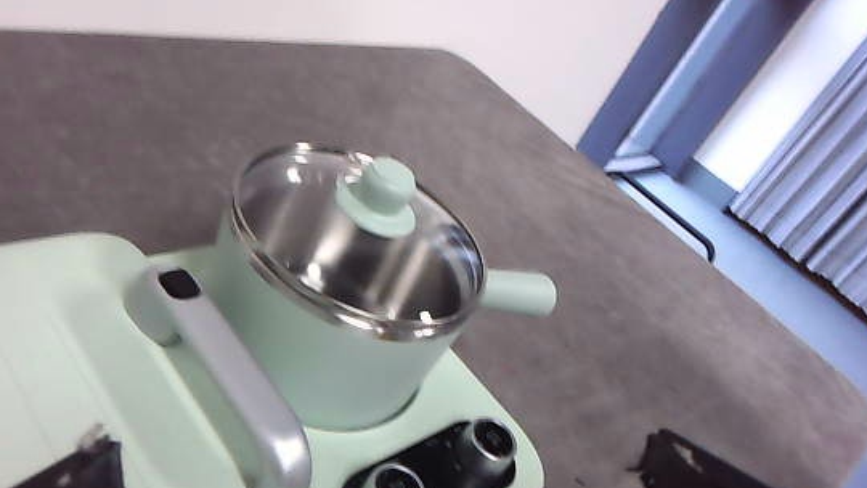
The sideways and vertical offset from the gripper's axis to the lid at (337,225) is 1.1 in to the left and 1.6 in down.
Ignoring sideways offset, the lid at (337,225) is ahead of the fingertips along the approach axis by 11.0 in.
